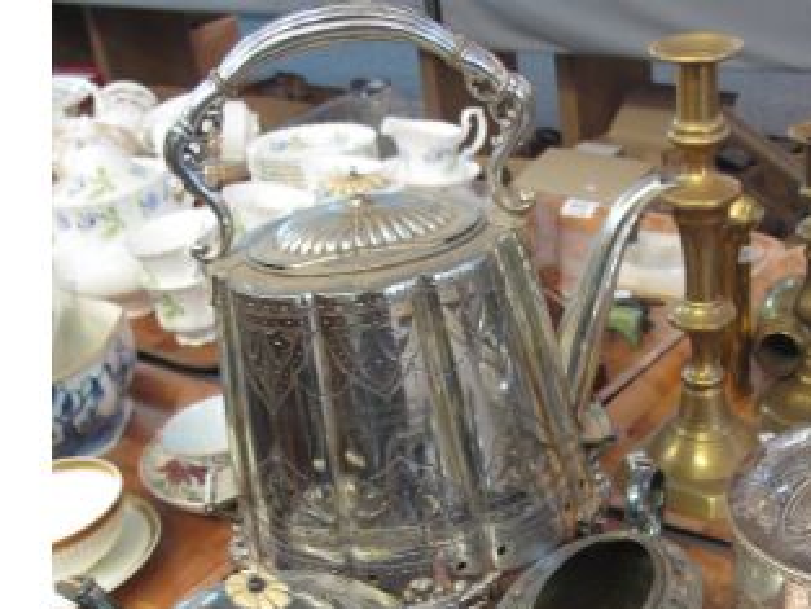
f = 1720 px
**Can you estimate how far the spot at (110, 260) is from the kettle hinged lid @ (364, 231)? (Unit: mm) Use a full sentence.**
The actual distance between the kettle hinged lid @ (364, 231) and the spot at (110, 260) is close to 571 mm.

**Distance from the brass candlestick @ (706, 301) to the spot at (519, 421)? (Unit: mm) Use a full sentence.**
The estimated distance from the brass candlestick @ (706, 301) to the spot at (519, 421) is 201 mm.

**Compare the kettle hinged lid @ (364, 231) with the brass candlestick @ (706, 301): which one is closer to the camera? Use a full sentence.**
Checking the kettle hinged lid @ (364, 231) against the brass candlestick @ (706, 301), the one with less depth is the kettle hinged lid.

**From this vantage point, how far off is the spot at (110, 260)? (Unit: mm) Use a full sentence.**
Along the camera's viewing axis, the spot at (110, 260) is 1388 mm out.

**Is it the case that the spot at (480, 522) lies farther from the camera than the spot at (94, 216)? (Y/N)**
N

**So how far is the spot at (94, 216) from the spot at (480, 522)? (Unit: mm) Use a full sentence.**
In the real scene, the spot at (94, 216) and the spot at (480, 522) are separated by 615 mm, point to point.

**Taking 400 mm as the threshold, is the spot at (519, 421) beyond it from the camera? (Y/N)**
Y

